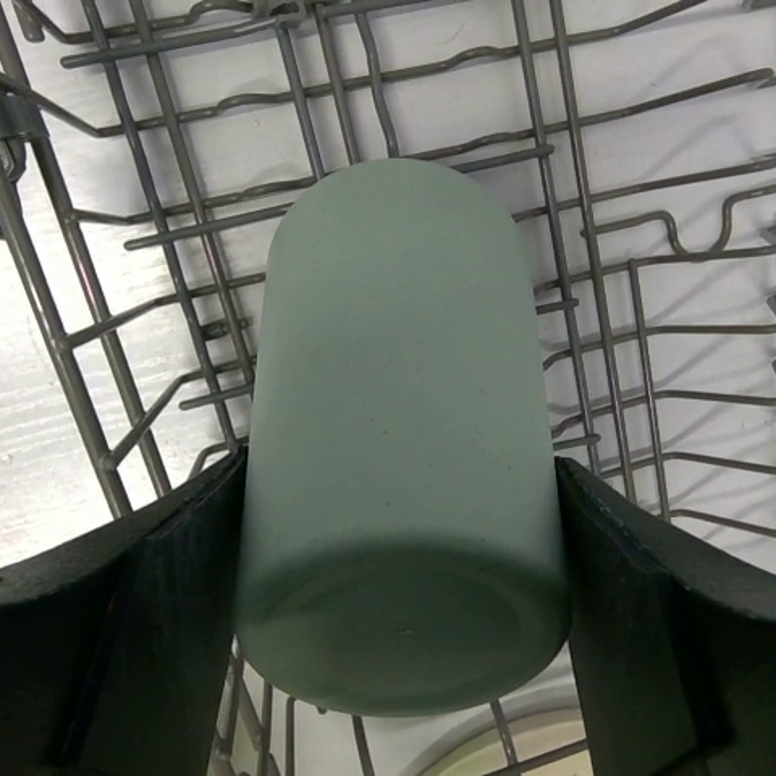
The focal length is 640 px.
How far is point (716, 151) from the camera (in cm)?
25.4
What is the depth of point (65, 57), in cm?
20.2
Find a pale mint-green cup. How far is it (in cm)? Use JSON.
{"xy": [401, 586], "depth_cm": 10.5}
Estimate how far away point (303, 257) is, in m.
0.142
